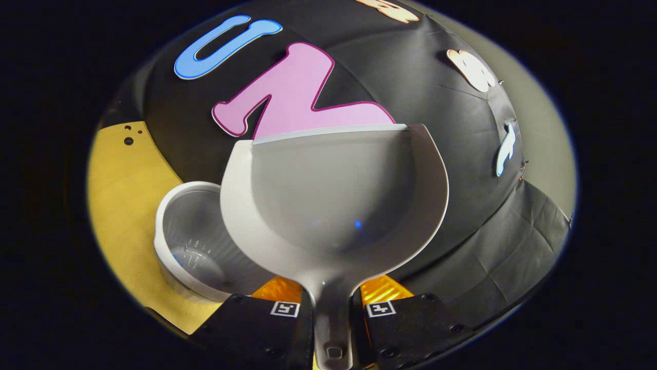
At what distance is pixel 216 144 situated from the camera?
0.318 meters

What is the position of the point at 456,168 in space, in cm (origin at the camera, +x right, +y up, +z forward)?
(39.8, 7.2, 39.7)

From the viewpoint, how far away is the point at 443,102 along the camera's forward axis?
0.307 metres

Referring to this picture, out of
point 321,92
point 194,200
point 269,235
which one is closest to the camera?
point 269,235

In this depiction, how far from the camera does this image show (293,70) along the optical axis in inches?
10.11

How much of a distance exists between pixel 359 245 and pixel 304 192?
73 mm

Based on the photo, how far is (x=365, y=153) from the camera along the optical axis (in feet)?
0.472

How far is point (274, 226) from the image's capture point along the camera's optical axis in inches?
5.76

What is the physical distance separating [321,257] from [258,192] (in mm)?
92

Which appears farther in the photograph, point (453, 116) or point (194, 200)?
point (453, 116)

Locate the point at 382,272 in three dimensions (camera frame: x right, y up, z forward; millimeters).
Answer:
(36, -65, 95)

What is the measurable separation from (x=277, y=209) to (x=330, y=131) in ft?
0.322

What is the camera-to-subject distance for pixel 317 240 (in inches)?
5.53

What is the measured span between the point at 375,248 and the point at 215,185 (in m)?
0.266

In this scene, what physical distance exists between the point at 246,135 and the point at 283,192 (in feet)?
0.850

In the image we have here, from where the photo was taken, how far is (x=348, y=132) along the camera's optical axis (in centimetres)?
14.5

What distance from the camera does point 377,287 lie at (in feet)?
0.281

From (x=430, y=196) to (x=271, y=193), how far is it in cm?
14.2

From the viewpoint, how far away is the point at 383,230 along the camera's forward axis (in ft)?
0.438

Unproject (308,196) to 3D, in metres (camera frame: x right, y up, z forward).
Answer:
(-0.019, -0.008, 0.147)

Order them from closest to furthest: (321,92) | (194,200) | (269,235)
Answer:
(269,235) → (194,200) → (321,92)

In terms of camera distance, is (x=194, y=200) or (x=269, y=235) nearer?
(x=269, y=235)
